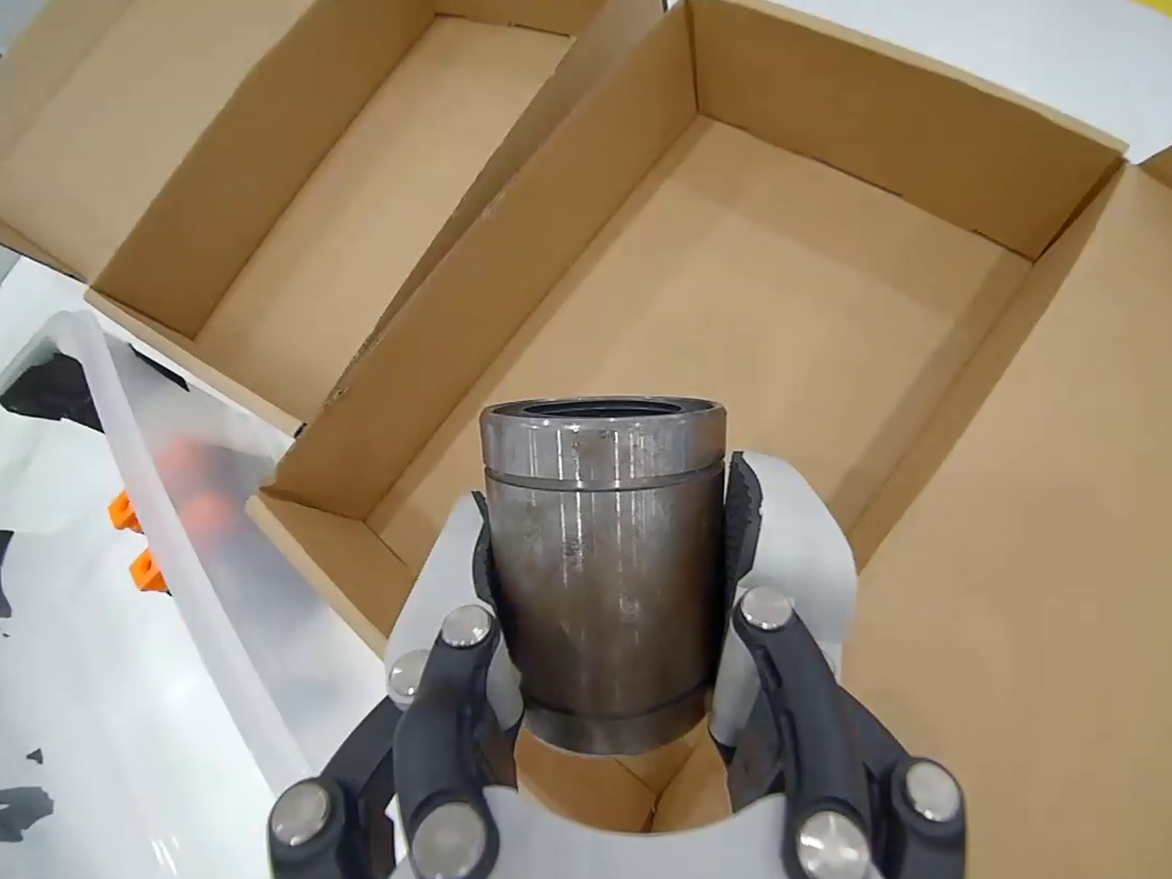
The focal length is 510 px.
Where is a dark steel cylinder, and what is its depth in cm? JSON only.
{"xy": [604, 574], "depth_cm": 9.4}
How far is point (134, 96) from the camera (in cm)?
31.2
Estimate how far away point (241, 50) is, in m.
0.301
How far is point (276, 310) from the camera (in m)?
0.326
